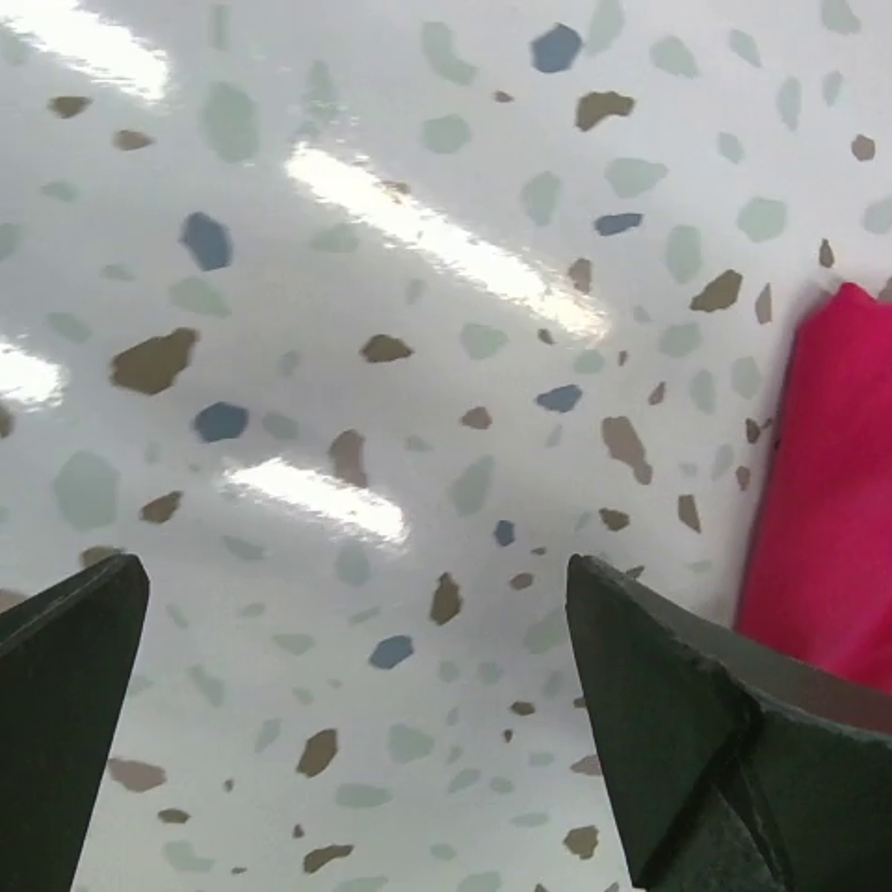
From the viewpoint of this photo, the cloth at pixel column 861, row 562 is twenty-six centimetres away.
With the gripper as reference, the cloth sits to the right.
